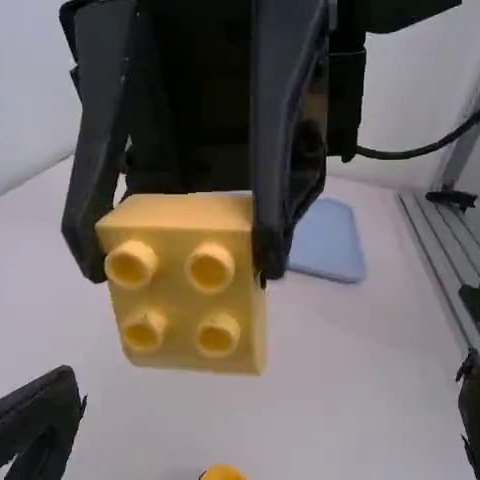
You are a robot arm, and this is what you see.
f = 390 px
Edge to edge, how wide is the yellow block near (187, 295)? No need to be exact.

0.03 meters

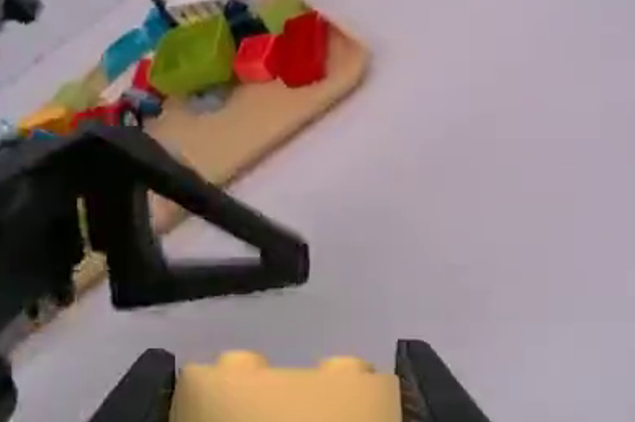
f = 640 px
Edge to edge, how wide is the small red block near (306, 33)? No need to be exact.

0.04 meters

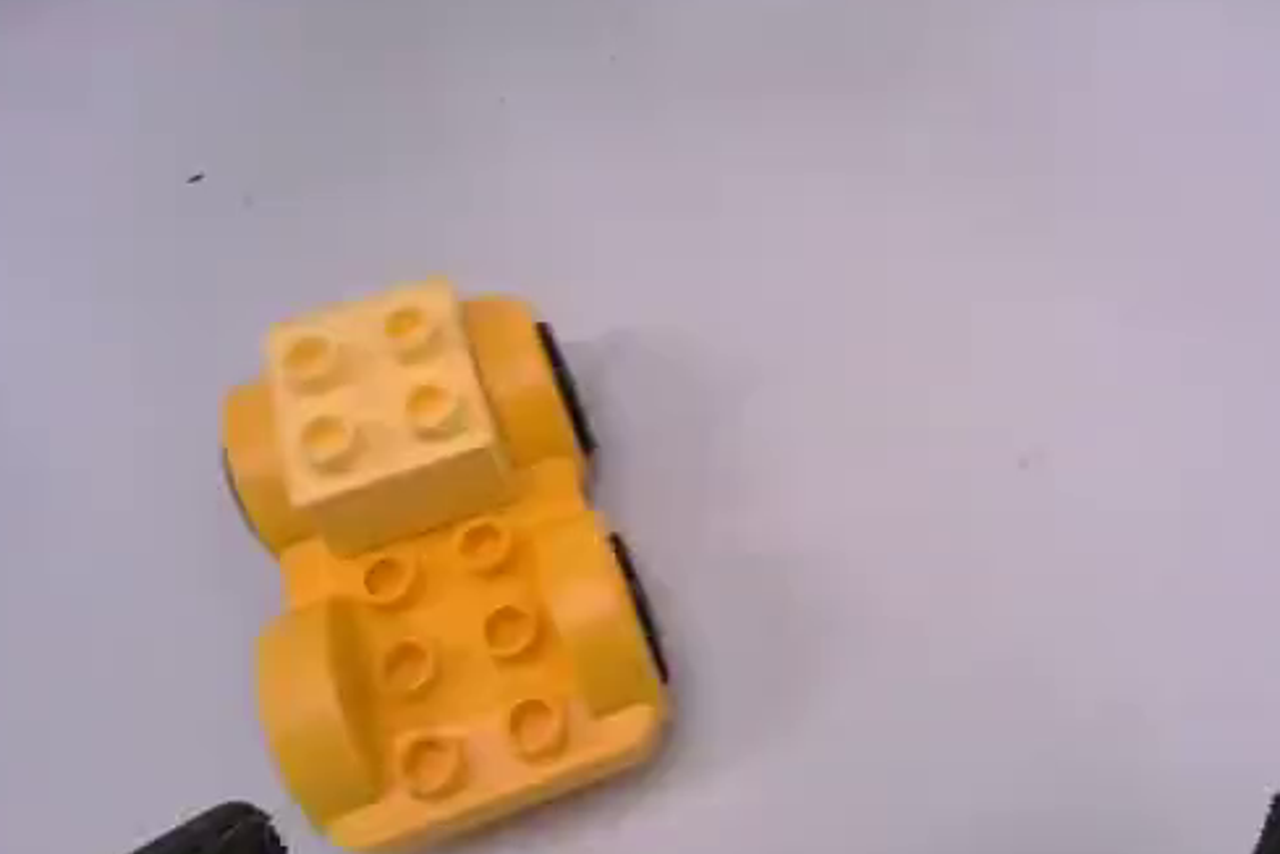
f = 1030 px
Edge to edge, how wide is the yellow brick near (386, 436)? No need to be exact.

0.03 meters

